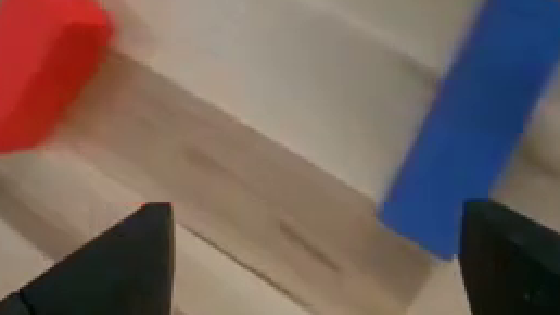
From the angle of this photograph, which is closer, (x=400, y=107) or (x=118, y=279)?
(x=118, y=279)

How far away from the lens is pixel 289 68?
222 mm

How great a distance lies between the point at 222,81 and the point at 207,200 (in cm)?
4.1

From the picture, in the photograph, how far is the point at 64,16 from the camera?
226 mm

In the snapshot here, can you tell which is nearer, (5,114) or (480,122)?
(480,122)

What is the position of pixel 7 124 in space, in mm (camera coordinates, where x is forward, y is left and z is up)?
(241, 95, 11)

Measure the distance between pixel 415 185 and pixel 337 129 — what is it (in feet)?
0.113

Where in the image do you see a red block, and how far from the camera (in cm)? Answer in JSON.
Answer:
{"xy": [31, 59], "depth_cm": 23.0}

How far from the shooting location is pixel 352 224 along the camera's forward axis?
220 millimetres

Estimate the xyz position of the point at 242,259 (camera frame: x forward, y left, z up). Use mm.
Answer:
(238, 13, -34)

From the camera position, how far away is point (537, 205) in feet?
0.645

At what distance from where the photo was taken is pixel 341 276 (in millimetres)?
223

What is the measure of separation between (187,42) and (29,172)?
0.290 ft

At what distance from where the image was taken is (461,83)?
187mm

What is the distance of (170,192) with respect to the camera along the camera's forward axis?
24.7cm

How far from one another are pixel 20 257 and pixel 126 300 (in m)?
0.219

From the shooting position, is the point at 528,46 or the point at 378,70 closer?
the point at 528,46

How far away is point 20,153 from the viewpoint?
0.899 ft

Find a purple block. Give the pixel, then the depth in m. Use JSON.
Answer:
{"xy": [485, 116], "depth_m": 0.186}
